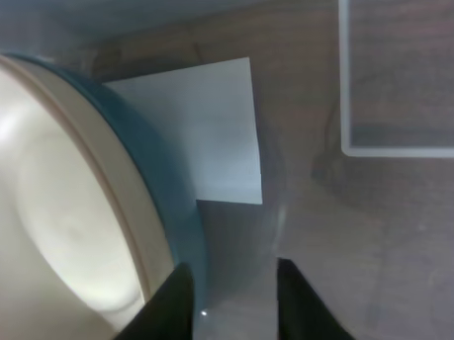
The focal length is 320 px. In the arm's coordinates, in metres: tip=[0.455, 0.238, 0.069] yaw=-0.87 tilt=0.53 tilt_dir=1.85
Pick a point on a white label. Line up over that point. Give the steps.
White label: pixel (209, 132)
Where the gripper would land: (296, 204)
Offset right in the picture ≈ -0.048 m
Offset up in the picture ≈ 0.031 m
Picture right, in the arm's axes = (cos(yaw), sin(yaw)) = (cos(-0.87), sin(-0.87)) = (0.645, -0.764)
Picture up, in the arm's axes = (-sin(yaw), cos(yaw)) = (0.764, 0.645)
Move = offset right · picture right + offset up · picture up = -0.048 · (0.645, -0.764) + 0.031 · (0.764, 0.645) = (-0.007, 0.057) m
Goal = tip + move = (0.455, 0.238) + (-0.007, 0.057) = (0.448, 0.295) m
Length of the move = √((-0.007)² + 0.057²) = 0.057 m
Already lined up (within 0.02 m)? 0.057 ≥ 0.02, so no
